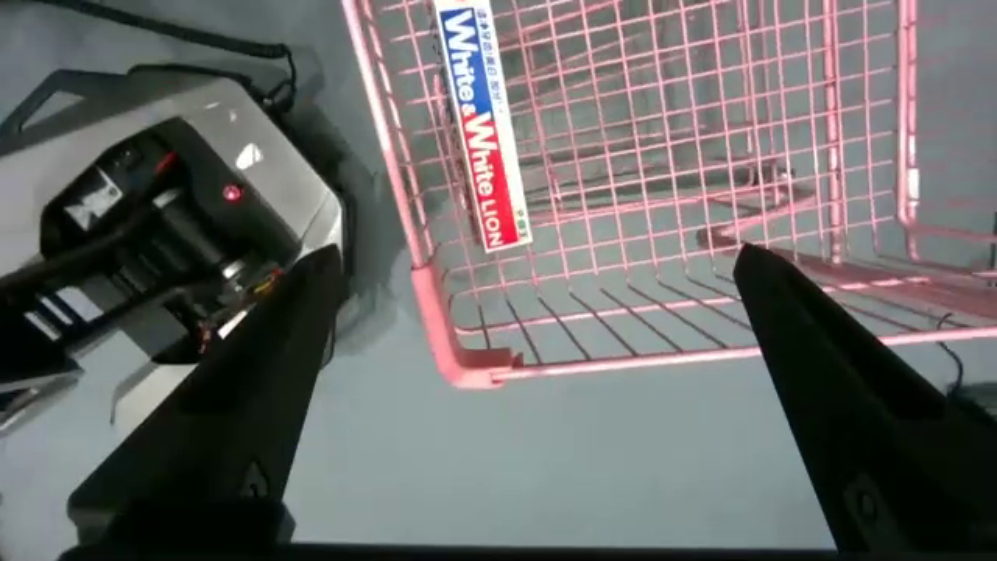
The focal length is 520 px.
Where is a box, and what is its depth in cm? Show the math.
Location: (475, 127)
Opposite edges: (458, 127), (509, 117)
Size in pixels = √((509 - 458)² + (127 - 117)²) = 52 px
True size ≈ 3.6 cm
Depth = focal length × true size / size in pixels = 520 × 3.6 / 52 = 36.0 cm
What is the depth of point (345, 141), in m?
0.958
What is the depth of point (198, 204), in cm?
81.3
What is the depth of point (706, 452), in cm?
110.7
